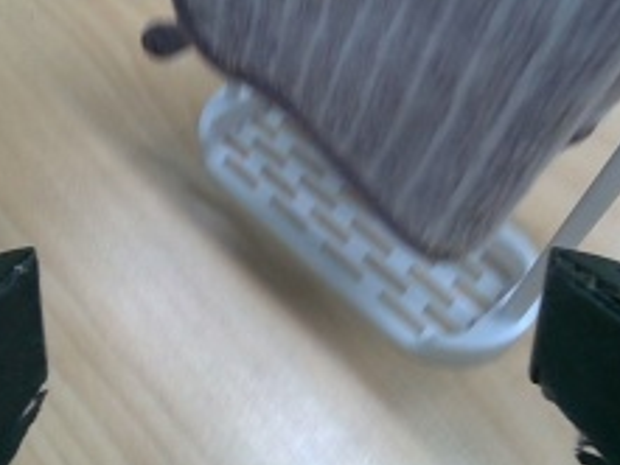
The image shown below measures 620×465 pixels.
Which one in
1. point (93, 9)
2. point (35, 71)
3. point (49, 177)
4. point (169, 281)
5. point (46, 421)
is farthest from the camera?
point (93, 9)

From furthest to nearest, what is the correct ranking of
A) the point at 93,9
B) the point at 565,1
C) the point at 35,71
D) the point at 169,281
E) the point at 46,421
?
the point at 93,9 → the point at 35,71 → the point at 169,281 → the point at 46,421 → the point at 565,1

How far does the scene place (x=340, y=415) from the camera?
22.1 cm

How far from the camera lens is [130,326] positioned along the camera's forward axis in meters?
0.234

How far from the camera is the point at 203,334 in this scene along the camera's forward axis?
0.771ft

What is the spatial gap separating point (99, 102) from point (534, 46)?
228 mm

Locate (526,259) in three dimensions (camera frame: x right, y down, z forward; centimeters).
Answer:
(8.6, 1.1, 25.7)

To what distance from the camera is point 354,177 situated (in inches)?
7.35

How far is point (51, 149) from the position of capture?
0.283 m

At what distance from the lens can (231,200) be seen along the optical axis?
0.272 meters

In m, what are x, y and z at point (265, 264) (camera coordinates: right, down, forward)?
(-0.019, 0.014, 0.254)

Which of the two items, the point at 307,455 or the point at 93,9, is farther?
the point at 93,9

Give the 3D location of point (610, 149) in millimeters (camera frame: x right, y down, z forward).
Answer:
(140, -39, 306)

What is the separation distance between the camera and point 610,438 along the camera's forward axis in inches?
3.27

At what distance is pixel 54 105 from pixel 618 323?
0.287 meters

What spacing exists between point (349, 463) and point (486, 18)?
0.148m

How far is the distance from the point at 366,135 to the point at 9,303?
0.397 feet

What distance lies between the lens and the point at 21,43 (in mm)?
325

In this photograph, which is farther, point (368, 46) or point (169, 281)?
point (169, 281)

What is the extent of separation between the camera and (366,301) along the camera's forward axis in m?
0.245

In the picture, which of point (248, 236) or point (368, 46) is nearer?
point (368, 46)

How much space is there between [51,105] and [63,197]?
0.062m

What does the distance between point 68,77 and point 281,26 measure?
0.181 meters
